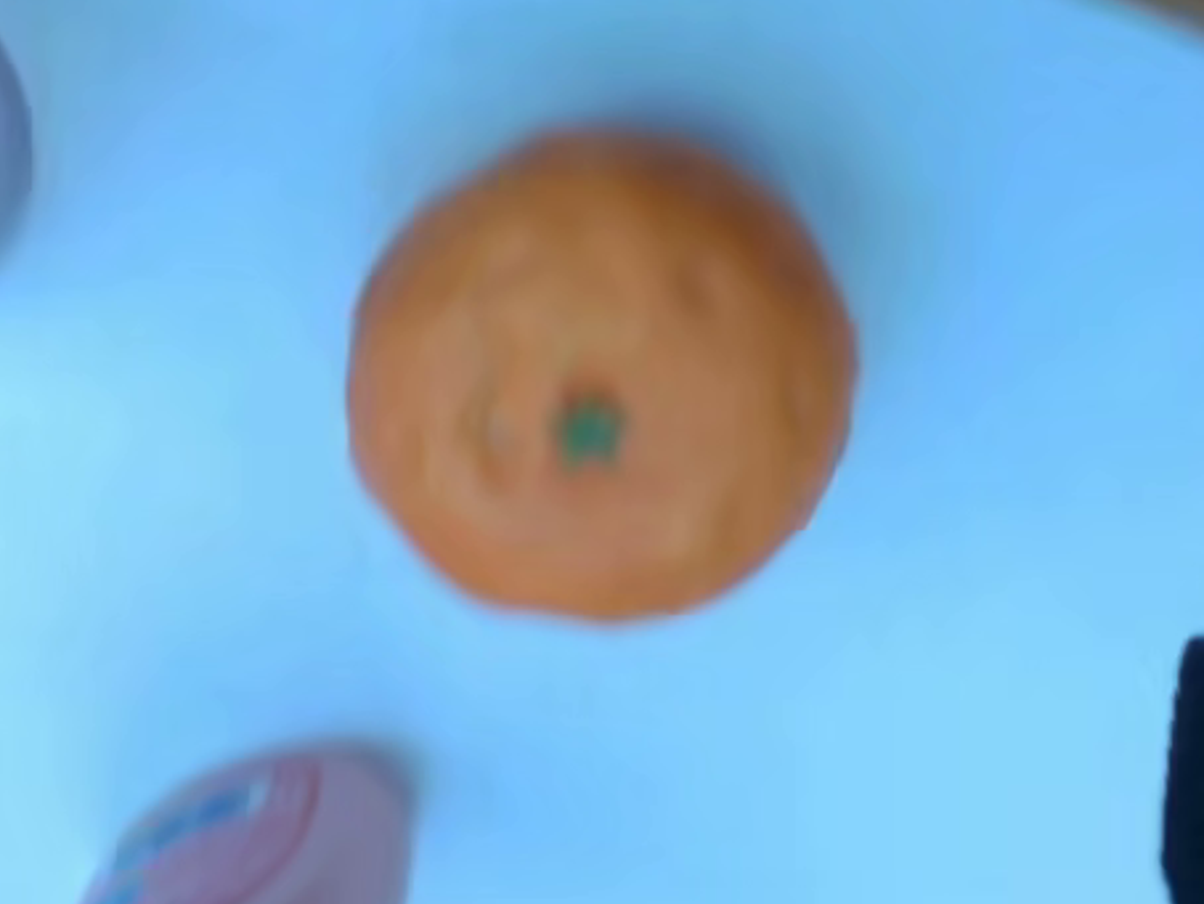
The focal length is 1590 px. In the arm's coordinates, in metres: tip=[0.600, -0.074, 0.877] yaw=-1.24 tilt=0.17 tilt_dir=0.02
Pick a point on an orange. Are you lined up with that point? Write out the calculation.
Orange: pixel (603, 372)
Spot straight below the gripper: (492, 412)
Offset right in the picture: about 0.015 m
Offset up in the picture: about 0.006 m
Picture right, in the arm's axes = (cos(yaw), sin(yaw)) = (cos(-1.24), sin(-1.24)) = (0.325, -0.946)
Picture up, in the arm's axes = (-sin(yaw), cos(yaw)) = (0.946, 0.325)
Move = offset right * picture right + offset up * picture up = 0.015 * (0.325, -0.946) + 0.006 * (0.946, 0.325) = (0.011, -0.012) m
Goal = tip + move = (0.600, -0.074) + (0.011, -0.012) = (0.611, -0.086) m
Distance to move = sqrt(0.011^2 + (-0.012)^2) = 0.016 m
Lined up (within 0.02 m)? 0.016 < 0.02, so yes
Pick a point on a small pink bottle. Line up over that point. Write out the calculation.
Small pink bottle: pixel (247, 849)
Spot straight below the gripper: (492, 412)
Offset right in the picture: about -0.036 m
Offset up in the picture: about -0.078 m
Picture right, in the arm's axes = (cos(yaw), sin(yaw)) = (cos(-1.24), sin(-1.24)) = (0.325, -0.946)
Picture up, in the arm's axes = (-sin(yaw), cos(yaw)) = (0.946, 0.325)
Move = offset right * picture right + offset up * picture up = -0.036 * (0.325, -0.946) + (-0.078) * (0.946, 0.325) = (-0.085, 0.009) m
Goal = tip + move = (0.600, -0.074) + (-0.085, 0.009) = (0.515, -0.065) m
Distance to move = sqrt((-0.085)^2 + 0.009^2) = 0.085 m
Lined up already (within 0.02 m)? 0.085 >= 0.02, so no
